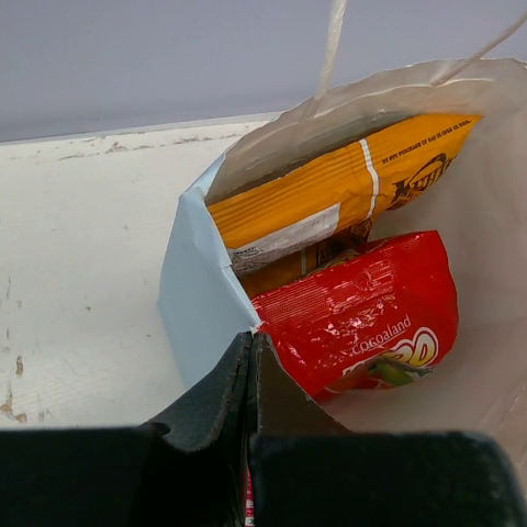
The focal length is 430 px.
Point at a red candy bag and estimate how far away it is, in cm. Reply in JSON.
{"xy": [359, 313], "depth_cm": 22.2}
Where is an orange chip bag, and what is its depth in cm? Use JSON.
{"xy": [337, 187], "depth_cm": 19.5}
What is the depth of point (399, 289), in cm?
23.1
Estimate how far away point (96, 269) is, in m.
0.381
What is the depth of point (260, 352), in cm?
12.1
